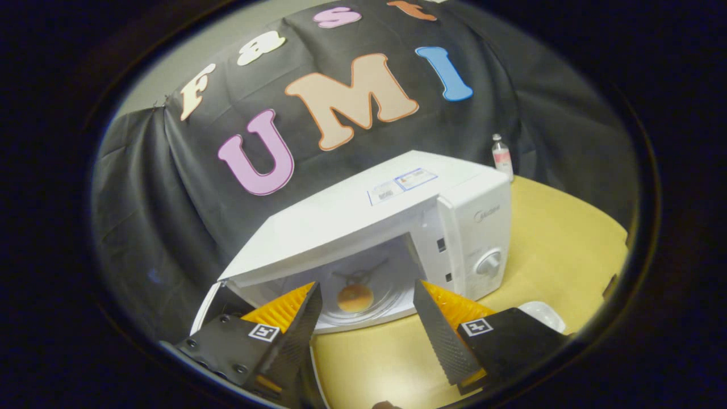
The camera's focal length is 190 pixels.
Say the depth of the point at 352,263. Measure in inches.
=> Roughly 17.7 in from the viewpoint.
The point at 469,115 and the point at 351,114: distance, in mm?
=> The distance is about 455 mm.
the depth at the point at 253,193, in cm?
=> Estimated at 58.8 cm.
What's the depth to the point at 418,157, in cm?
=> The point at 418,157 sits about 34.8 cm away.
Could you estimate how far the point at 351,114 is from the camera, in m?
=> Roughly 0.501 m from the viewpoint.
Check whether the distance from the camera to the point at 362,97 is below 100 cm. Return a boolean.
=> true
